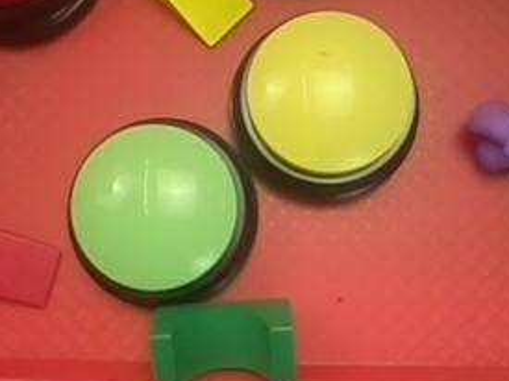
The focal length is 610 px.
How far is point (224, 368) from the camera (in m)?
0.281
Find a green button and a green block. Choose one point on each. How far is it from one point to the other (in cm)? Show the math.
Green button: at (158, 204), depth ≈ 25.8 cm
Green block: at (221, 346), depth ≈ 27.3 cm
Gap across the image ≈ 6.7 cm
Depth gap = 27.3 − 25.8 = 1.5 cm
Total distance = √(gap across the image² + depth gap²) = √(6.7² + 1.5²) = 6.9 cm
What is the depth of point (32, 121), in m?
0.291
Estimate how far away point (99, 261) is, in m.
0.259
